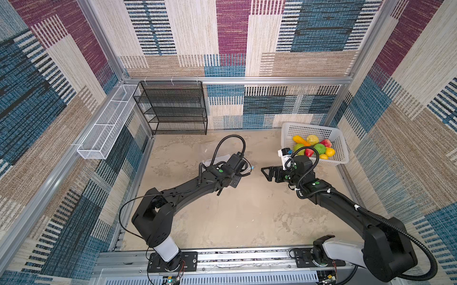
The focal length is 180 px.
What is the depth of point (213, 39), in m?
0.814
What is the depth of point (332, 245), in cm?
61.0
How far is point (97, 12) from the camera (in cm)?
73.2
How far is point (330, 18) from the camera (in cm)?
76.0
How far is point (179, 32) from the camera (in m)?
0.790
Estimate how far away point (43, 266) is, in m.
0.544
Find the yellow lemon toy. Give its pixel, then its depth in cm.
(330, 152), 104.2 cm
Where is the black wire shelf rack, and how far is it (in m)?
(170, 107), 1.115 m
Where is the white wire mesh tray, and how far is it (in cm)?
(99, 142), 71.9 cm
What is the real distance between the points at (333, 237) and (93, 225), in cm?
95.0
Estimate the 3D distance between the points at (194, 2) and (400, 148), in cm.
98.2
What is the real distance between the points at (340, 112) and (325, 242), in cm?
78.0
